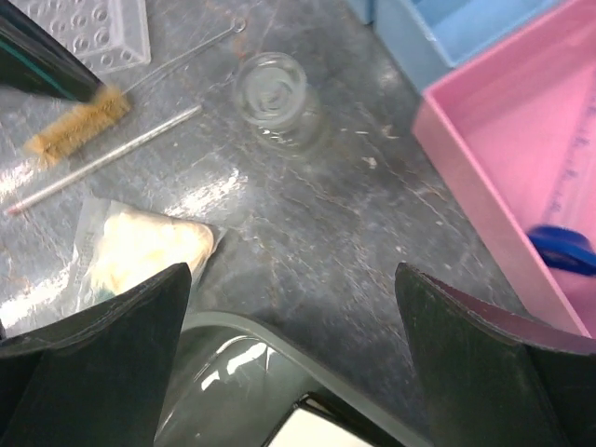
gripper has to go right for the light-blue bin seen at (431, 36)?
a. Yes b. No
a
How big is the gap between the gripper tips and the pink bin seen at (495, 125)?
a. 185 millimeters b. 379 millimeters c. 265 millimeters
a
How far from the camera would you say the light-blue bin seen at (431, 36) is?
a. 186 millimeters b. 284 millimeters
a
